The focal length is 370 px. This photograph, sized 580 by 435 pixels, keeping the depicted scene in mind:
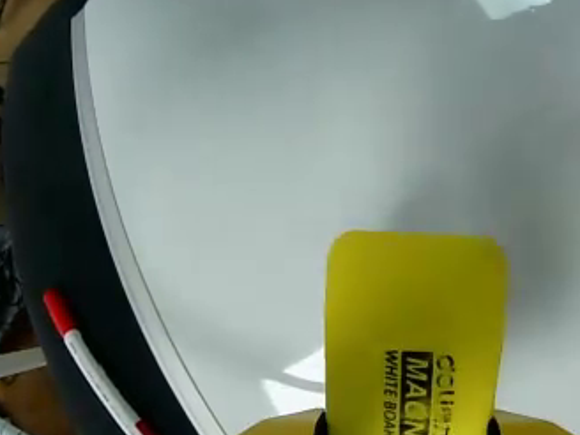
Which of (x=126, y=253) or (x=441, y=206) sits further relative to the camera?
(x=126, y=253)

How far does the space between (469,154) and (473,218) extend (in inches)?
1.30

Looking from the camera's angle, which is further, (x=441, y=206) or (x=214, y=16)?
(x=214, y=16)

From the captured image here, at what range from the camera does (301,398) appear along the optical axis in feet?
0.581

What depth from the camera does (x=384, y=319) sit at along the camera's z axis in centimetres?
9.6

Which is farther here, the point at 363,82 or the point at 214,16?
the point at 214,16

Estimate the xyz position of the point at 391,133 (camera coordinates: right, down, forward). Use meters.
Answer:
(0.050, -0.043, 0.182)

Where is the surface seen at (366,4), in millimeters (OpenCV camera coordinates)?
(37, -131, 199)

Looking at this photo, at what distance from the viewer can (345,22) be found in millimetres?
201

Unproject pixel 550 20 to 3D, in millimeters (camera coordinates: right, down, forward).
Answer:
(147, -130, 165)

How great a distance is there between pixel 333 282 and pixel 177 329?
0.135 meters

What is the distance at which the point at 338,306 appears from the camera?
10.1cm

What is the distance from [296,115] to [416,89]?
6.6cm

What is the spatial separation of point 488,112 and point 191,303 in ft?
0.625

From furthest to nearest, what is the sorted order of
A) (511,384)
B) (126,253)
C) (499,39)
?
(126,253)
(499,39)
(511,384)

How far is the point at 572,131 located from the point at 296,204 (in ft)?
0.505

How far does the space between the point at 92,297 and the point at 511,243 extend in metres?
0.262

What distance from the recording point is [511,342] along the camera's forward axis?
15.0 centimetres

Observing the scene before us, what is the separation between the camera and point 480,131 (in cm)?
16.9

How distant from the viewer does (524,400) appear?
0.470ft

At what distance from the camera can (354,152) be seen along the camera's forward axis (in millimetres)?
186

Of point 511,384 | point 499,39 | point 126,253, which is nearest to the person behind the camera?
point 511,384

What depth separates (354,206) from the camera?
182 mm
